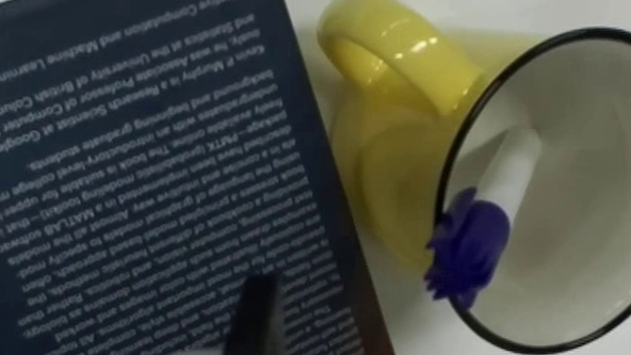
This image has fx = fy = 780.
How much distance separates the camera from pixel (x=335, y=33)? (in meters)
0.223
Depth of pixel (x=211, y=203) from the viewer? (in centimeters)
22.3
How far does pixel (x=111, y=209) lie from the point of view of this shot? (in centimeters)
21.3
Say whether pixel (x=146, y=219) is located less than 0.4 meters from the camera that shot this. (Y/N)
Y
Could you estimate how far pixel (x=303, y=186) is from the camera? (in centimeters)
23.2
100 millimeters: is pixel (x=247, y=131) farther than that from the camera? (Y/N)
Y
